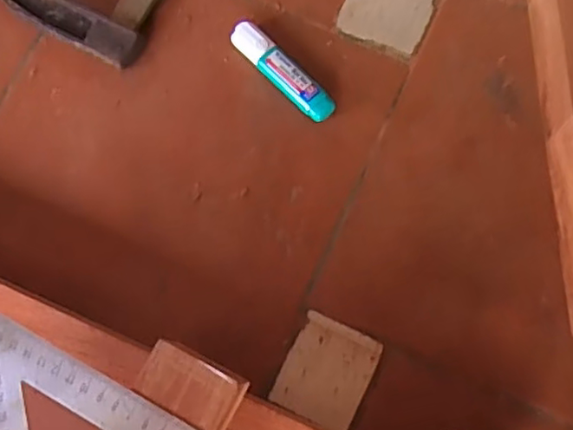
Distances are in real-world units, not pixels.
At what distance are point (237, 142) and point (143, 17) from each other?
0.136 meters

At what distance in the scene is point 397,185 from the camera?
0.476m

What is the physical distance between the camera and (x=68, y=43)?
1.656 feet

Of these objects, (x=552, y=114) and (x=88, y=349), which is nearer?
(x=88, y=349)

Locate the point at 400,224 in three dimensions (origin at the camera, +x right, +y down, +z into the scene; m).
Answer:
(0.089, 0.008, 0.468)

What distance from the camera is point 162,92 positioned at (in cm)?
50.1

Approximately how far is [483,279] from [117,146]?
0.307 meters

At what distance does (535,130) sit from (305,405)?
0.914ft

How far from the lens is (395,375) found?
440 mm

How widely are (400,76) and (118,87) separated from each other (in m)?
0.235

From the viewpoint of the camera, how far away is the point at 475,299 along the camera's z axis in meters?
0.449

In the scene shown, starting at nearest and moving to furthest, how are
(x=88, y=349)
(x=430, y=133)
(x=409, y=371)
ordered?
(x=88, y=349), (x=409, y=371), (x=430, y=133)

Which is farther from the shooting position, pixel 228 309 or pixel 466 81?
pixel 466 81

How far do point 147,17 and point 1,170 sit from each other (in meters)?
0.176

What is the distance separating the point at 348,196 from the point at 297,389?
0.152 metres

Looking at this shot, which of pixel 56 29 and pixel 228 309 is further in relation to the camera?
pixel 56 29

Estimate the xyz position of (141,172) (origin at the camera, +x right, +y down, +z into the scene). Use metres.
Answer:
(-0.117, -0.035, 0.485)

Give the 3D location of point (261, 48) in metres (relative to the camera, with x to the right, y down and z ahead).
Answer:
(-0.020, -0.135, 0.488)

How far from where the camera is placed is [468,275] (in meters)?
0.454

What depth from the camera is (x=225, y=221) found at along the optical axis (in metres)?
0.471

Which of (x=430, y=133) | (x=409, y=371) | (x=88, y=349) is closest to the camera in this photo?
(x=88, y=349)

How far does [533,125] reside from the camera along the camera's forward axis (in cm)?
47.9

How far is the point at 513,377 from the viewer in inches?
17.08
